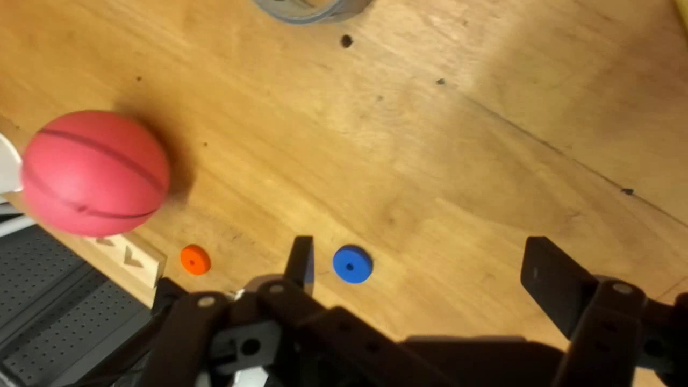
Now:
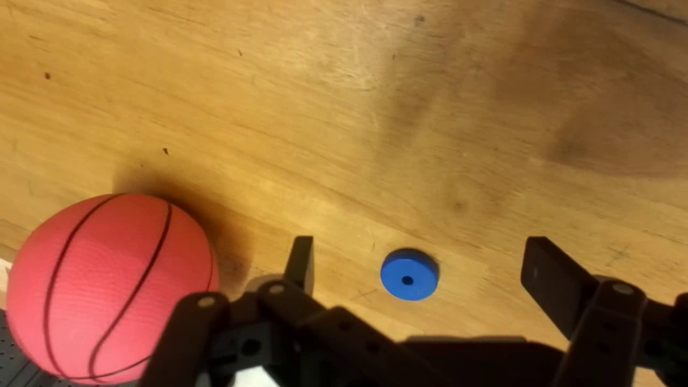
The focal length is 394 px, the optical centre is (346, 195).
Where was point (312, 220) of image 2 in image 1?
[295, 212]
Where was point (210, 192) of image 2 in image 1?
[228, 178]
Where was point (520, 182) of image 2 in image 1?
[430, 213]
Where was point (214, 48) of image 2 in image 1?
[251, 86]
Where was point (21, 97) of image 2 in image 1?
[115, 87]
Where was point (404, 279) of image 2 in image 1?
[347, 266]
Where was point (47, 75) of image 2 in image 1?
[137, 77]
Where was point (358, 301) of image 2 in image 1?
[316, 278]
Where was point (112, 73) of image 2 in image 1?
[182, 86]
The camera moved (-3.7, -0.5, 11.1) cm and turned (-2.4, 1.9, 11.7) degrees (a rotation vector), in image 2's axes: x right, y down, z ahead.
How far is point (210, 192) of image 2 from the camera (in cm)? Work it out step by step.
Match in image 1: (228, 178)
Lens distortion: small
With the camera's turn undone = (228, 178) rotated by (2.4, -1.9, -11.7) degrees = (211, 187)
Shift in y = 187 − 192 = -5 px, too small to triangulate
Depth by eye ≈ 28.3 cm
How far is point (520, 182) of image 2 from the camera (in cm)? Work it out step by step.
Match in image 1: (430, 213)
Lens distortion: small
With the camera's turn undone = (430, 213) rotated by (2.4, -1.9, -11.7) degrees = (417, 181)
Shift in x = 417 − 520 = -103 px
Pixels from centre = 417 − 346 = 71 px
Depth = (focal length × move right − pixels from centre × move ahead) ÷ shift = (394 × (-3.7) − 71 × 11.1) ÷ (-103) = (-1457.8 − 788.1) ÷ (-103) = -2245.9 ÷ (-103) = 21.8 cm
